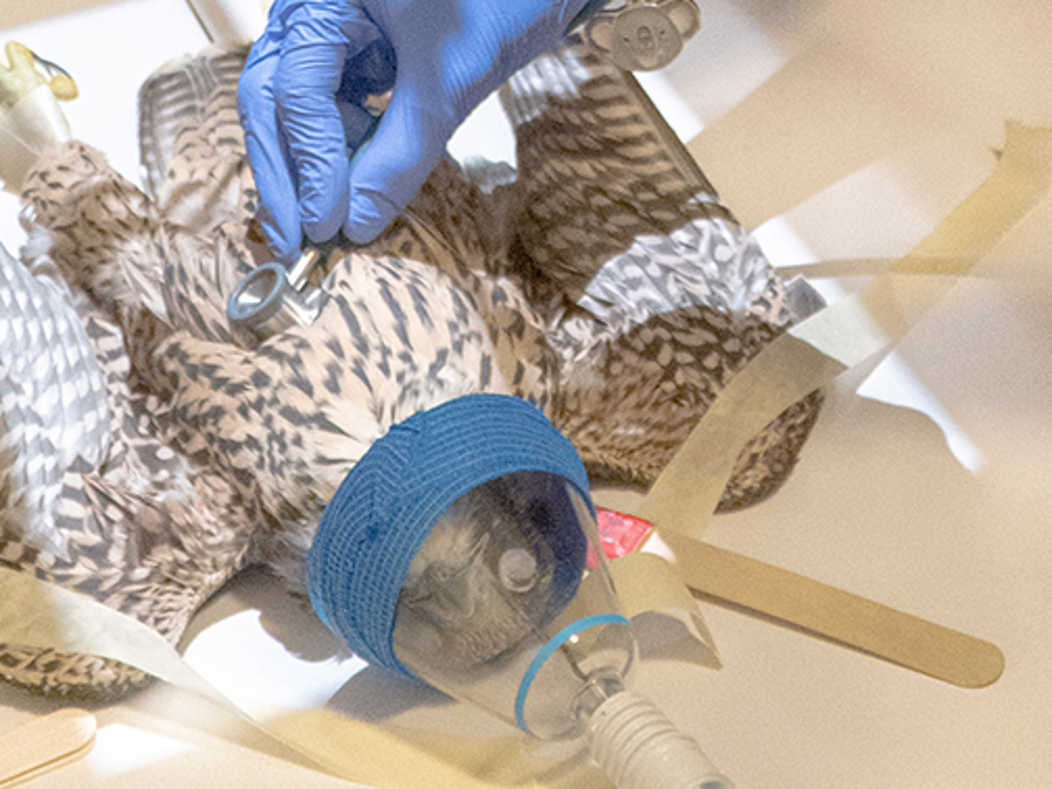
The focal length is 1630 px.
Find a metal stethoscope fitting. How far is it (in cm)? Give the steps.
Location: (278, 295)
Edges: (230, 324), (330, 249)
Size in the image = sqrt((330 - 230)**2 + (324 - 249)**2) = 125 px
Real size ~ 3.9 cm
Depth = focal length * real size / size in the image = 1630 * 3.9 / 125 = 50.9 cm
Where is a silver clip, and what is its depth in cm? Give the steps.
Location: (643, 28)
Edges: (583, 36), (700, 19)
Size in the image = sqrt((700 - 583)**2 + (36 - 19)**2) = 118 px
Real size ~ 3.9 cm
Depth = focal length * real size / size in the image = 1630 * 3.9 / 118 = 53.9 cm
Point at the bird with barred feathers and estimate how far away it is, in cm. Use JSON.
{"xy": [264, 431], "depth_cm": 50.0}
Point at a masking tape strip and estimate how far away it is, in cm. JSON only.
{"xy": [844, 332], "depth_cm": 55.0}
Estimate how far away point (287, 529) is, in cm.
49.7
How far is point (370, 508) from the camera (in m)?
0.440
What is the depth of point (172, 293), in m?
0.545
